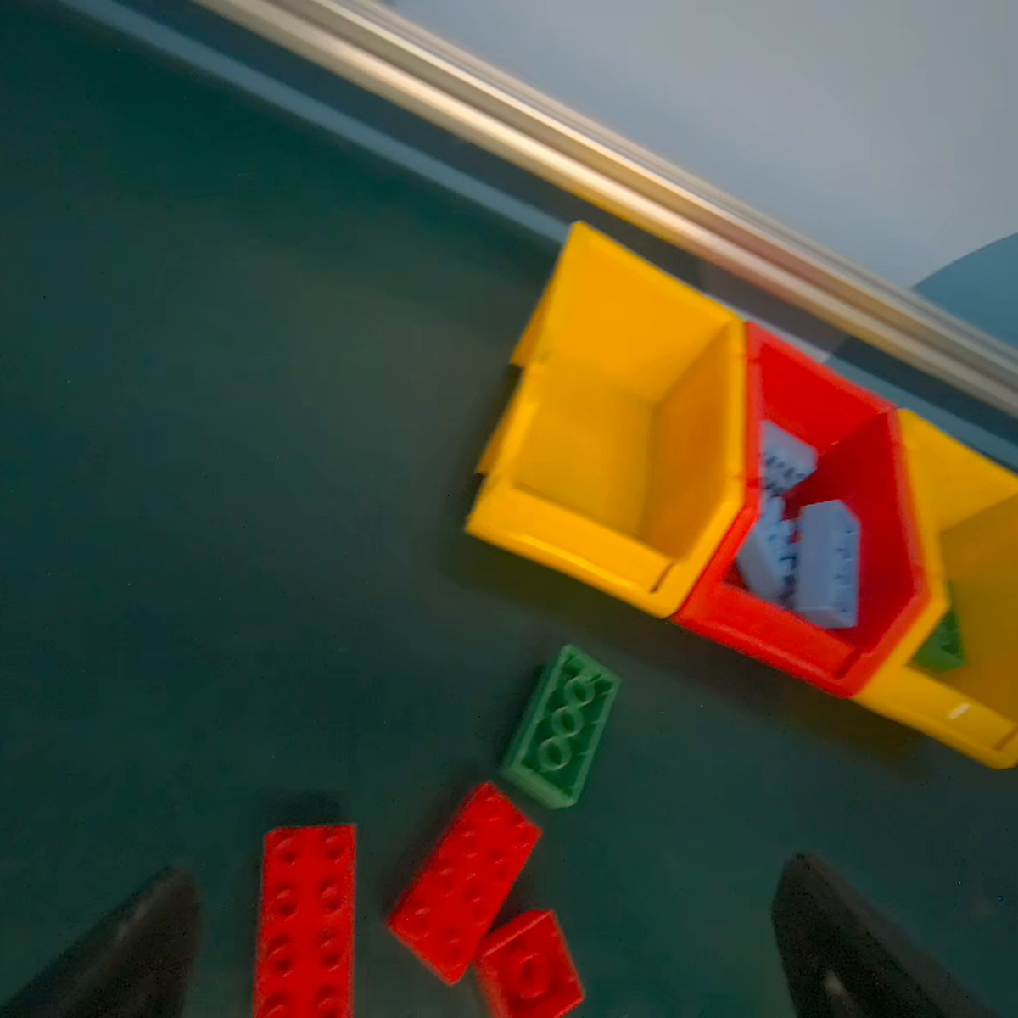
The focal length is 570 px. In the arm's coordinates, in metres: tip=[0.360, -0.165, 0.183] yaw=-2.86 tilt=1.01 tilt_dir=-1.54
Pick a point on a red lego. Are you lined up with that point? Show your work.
Red lego: at (450, 906)
Spot straight below the gripper: (334, 879)
Error right in the image ~ 0.045 m
Error up in the image ~ -0.010 m
Image right, in the arm's axes = (cos(yaw), sin(yaw)) = (cos(-2.86), sin(-2.86)) = (-0.961, -0.278)
Image up, in the arm's axes = (-sin(yaw), cos(yaw)) = (0.278, -0.961)
Move = error right * image right + error up * image up = 0.045 * (-0.961, -0.278) + (-0.010) * (0.278, -0.961) = (-0.046, -0.003) m
Goal = tip + move = (0.360, -0.165) + (-0.046, -0.003) = (0.314, -0.168) m
Length of the move = sqrt((-0.046)**2 + (-0.003)**2) = 0.046 m
Lined up (within 0.02 m)? 0.046 >= 0.02, so no
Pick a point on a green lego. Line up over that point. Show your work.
Green lego: at (562, 726)
Spot straight below the gripper: (334, 879)
Error right in the image ~ 0.099 m
Error up in the image ~ 0.058 m
Image right, in the arm's axes = (cos(yaw), sin(yaw)) = (cos(-2.86), sin(-2.86)) = (-0.961, -0.278)
Image up, in the arm's axes = (-sin(yaw), cos(yaw)) = (0.278, -0.961)
Move = error right * image right + error up * image up = 0.099 * (-0.961, -0.278) + 0.058 * (0.278, -0.961) = (-0.079, -0.083) m
Goal = tip + move = (0.360, -0.165) + (-0.079, -0.083) = (0.281, -0.248) m
Length of the move = sqrt((-0.079)**2 + (-0.083)**2) = 0.115 m
Lined up before the move (within 0.02 m)? 0.115 >= 0.02, so no
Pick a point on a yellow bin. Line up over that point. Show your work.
Yellow bin: at (613, 468)
Spot straight below the gripper: (334, 879)
Error right in the image ~ 0.154 m
Error up in the image ~ 0.215 m
Image right, in the arm's axes = (cos(yaw), sin(yaw)) = (cos(-2.86), sin(-2.86)) = (-0.961, -0.278)
Image up, in the arm's axes = (-sin(yaw), cos(yaw)) = (0.278, -0.961)
Move = error right * image right + error up * image up = 0.154 * (-0.961, -0.278) + 0.215 * (0.278, -0.961) = (-0.088, -0.249) m
Goal = tip + move = (0.360, -0.165) + (-0.088, -0.249) = (0.272, -0.414) m
Length of the move = sqrt((-0.088)**2 + (-0.249)**2) = 0.264 m
Lined up before the move (within 0.02 m)? 0.264 >= 0.02, so no
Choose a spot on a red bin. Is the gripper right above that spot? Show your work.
Red bin: at (800, 397)
Spot straight below the gripper: (334, 879)
Error right in the image ~ 0.266 m
Error up in the image ~ 0.256 m
Image right, in the arm's axes = (cos(yaw), sin(yaw)) = (cos(-2.86), sin(-2.86)) = (-0.961, -0.278)
Image up, in the arm's axes = (-sin(yaw), cos(yaw)) = (0.278, -0.961)
Move = error right * image right + error up * image up = 0.266 * (-0.961, -0.278) + 0.256 * (0.278, -0.961) = (-0.184, -0.320) m
Goal = tip + move = (0.360, -0.165) + (-0.184, -0.320) = (0.176, -0.485) m
Length of the move = sqrt((-0.184)**2 + (-0.320)**2) = 0.369 m
Lined up (within 0.02 m)? 0.369 >= 0.02, so no
